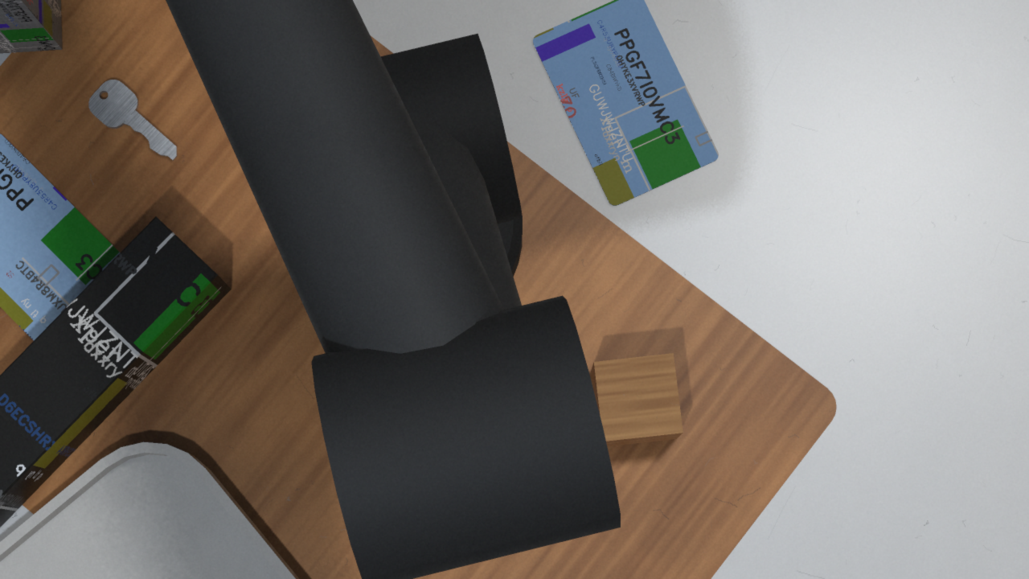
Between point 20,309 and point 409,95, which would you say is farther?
point 20,309

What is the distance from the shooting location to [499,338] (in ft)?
1.832

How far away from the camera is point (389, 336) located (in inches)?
22.18

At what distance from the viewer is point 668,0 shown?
2.987 ft

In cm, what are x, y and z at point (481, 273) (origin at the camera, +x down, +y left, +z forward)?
(-0.5, 0.9, 58.7)

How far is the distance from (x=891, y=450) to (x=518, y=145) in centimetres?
21.3

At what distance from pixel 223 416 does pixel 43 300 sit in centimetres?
9.5

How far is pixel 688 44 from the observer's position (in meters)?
0.907

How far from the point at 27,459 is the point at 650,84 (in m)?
0.317

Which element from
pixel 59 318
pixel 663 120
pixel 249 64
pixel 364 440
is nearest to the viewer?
pixel 364 440

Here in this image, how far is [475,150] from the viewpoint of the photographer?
688mm

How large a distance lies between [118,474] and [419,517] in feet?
1.181

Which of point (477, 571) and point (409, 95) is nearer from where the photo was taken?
point (409, 95)

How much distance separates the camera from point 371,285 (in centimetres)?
56.8

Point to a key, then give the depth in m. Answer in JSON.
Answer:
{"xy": [127, 114], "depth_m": 0.899}

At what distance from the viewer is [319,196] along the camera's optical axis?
1.901 feet

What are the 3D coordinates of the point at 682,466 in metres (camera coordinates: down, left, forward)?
(0.077, -0.073, 0.879)

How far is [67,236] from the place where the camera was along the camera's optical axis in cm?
89.3
